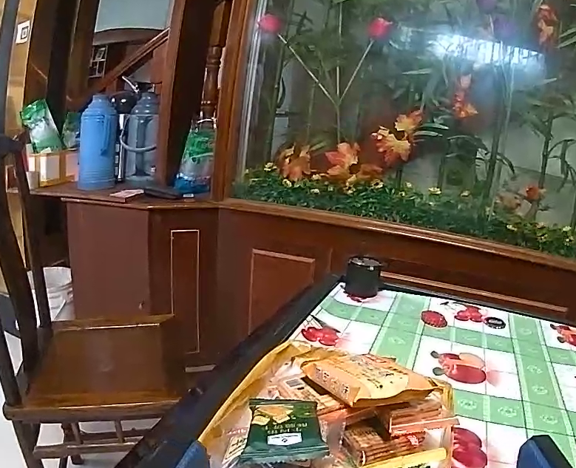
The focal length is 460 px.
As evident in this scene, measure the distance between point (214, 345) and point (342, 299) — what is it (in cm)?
106.5

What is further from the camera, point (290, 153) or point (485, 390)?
point (290, 153)

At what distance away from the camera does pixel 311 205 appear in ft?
4.865

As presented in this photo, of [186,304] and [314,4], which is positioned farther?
[186,304]

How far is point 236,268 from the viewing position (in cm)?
157.8

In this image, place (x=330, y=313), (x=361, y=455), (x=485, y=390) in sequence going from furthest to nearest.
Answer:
(x=330, y=313)
(x=485, y=390)
(x=361, y=455)

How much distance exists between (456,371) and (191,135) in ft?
4.157

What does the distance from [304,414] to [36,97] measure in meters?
1.972

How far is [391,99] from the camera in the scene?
53.73 inches

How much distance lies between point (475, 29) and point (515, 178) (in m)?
0.499

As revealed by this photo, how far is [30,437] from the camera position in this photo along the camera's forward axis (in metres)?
0.769

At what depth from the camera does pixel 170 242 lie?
4.964ft

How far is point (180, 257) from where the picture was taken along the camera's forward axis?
60.62 inches

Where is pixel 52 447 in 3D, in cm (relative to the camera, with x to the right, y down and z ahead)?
(-52.2, 41.7, 79.9)

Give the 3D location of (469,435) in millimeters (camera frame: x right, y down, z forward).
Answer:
(175, 194, 388)

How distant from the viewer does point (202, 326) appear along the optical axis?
1627 millimetres

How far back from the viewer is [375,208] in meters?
1.432

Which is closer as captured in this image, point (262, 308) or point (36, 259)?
point (36, 259)

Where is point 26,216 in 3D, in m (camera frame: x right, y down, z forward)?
(-0.642, -0.071, 0.991)

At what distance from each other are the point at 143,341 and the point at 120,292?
22.31 inches

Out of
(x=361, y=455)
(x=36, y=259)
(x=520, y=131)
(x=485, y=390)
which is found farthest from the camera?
(x=520, y=131)

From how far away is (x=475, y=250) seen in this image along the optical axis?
4.303 feet

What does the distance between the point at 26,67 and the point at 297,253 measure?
142.5 cm
